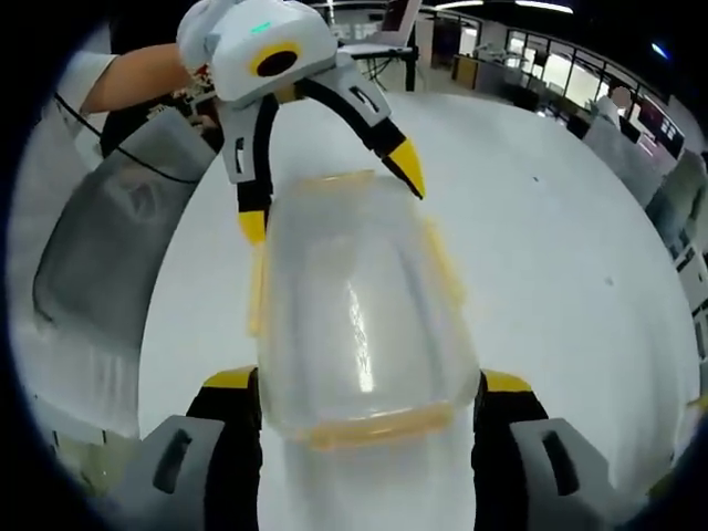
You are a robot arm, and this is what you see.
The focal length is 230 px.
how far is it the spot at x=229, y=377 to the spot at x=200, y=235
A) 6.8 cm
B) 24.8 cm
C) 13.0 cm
B
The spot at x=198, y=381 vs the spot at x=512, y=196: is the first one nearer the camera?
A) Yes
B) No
A
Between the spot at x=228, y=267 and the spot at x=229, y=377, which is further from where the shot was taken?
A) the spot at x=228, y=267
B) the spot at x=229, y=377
A
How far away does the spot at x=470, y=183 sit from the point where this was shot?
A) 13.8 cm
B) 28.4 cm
B
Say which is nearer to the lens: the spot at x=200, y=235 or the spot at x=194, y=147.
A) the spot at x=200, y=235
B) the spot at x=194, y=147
A
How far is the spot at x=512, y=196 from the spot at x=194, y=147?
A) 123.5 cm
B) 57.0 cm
B
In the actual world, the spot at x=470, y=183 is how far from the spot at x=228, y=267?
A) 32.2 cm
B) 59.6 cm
A
